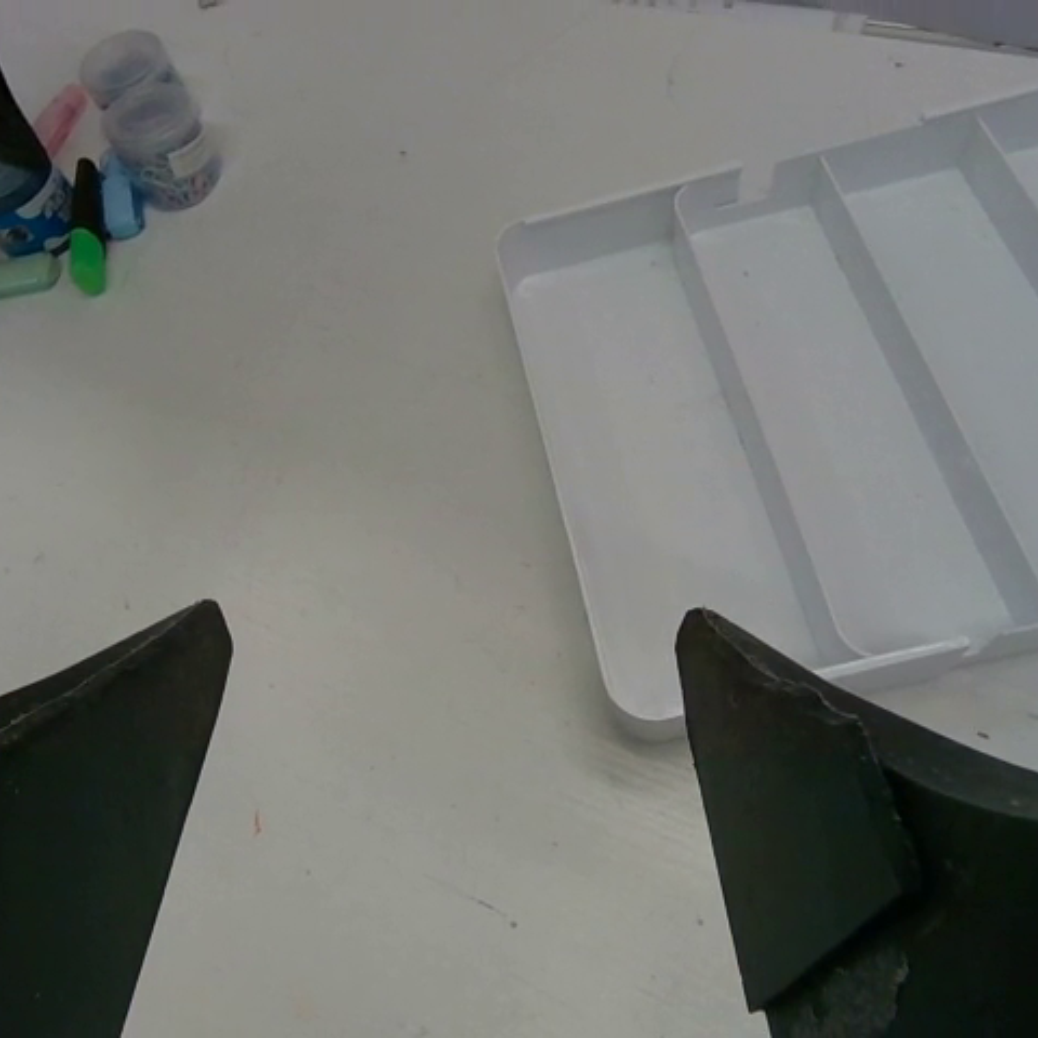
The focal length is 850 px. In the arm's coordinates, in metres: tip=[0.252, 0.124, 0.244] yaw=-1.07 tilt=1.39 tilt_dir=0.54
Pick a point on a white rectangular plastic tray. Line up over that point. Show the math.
White rectangular plastic tray: pixel (859, 409)
Spot straight below the gripper: (576, 833)
Offset right in the picture ≈ 0.144 m
Offset up in the picture ≈ 0.188 m
Picture right, in the arm's axes = (cos(yaw), sin(yaw)) = (cos(-1.07), sin(-1.07)) = (0.480, -0.877)
Picture up, in the arm's axes = (-sin(yaw), cos(yaw)) = (0.877, 0.480)
Move = offset right × picture right + offset up × picture up = 0.144 × (0.480, -0.877) + 0.188 × (0.877, 0.480) = (0.234, -0.036) m
New position = tip + move = (0.252, 0.124) + (0.234, -0.036) = (0.486, 0.088) m
Length of the move = √(0.234² + (-0.036)²) = 0.237 m
Lined up to begin with (within 0.02 m)? 0.237 ≥ 0.02, so no
